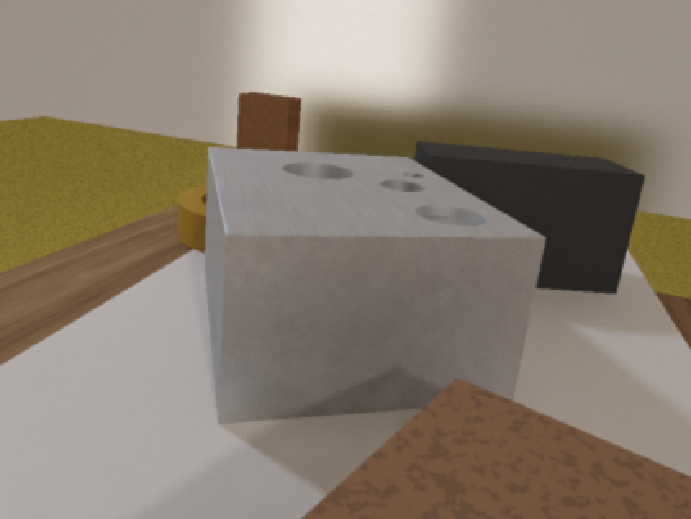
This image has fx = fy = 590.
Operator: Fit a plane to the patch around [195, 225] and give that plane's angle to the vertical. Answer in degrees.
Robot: 0°.
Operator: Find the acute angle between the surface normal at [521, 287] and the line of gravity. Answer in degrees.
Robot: 90°.
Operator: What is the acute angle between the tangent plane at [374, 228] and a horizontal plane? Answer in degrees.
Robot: 1°.
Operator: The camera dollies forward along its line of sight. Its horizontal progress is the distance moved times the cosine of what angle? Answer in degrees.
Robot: 20°.
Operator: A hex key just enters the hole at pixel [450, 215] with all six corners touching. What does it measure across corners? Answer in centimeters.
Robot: 3 cm.
